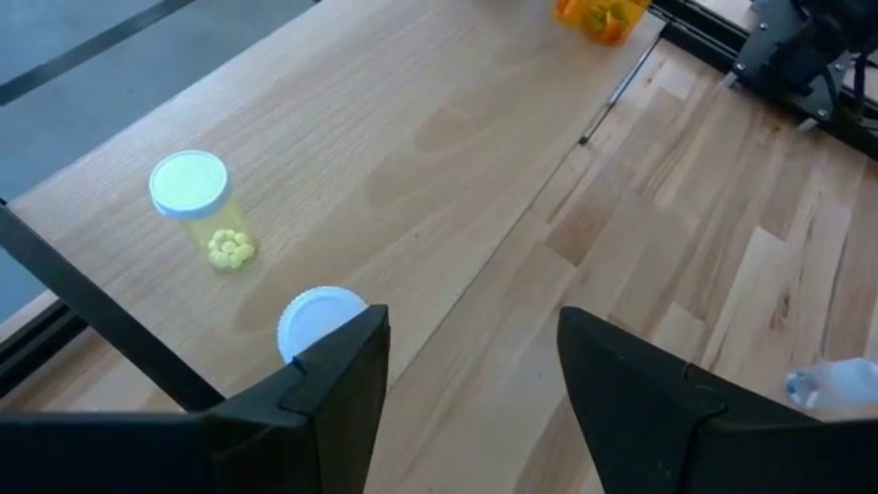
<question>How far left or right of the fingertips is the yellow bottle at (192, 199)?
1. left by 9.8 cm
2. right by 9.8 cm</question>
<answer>1. left by 9.8 cm</answer>
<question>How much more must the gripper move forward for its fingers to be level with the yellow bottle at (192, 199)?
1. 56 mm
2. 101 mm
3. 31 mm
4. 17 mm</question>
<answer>1. 56 mm</answer>
